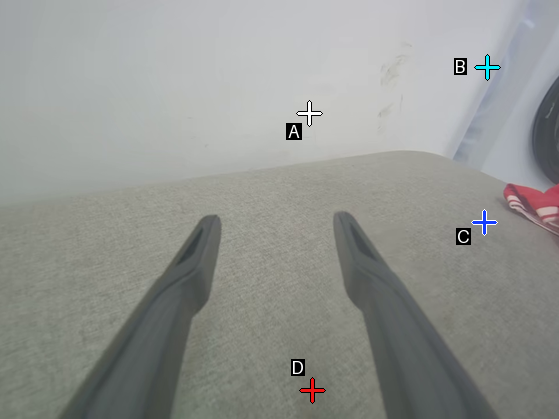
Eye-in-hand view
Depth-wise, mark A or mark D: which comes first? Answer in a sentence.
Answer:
Between mark A and mark D, the one closer to the camera is mark D.
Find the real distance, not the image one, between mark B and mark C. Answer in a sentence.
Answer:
The vector from mark B to mark C has a length of 75.2cm.
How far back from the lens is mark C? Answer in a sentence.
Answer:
From where the picture was taken, mark C is about 28.4cm away.
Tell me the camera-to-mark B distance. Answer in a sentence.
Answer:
From the viewpoint of this photo, mark B is 76.8cm away.
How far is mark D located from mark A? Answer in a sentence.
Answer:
The distance from mark D to mark A is 49.4cm.
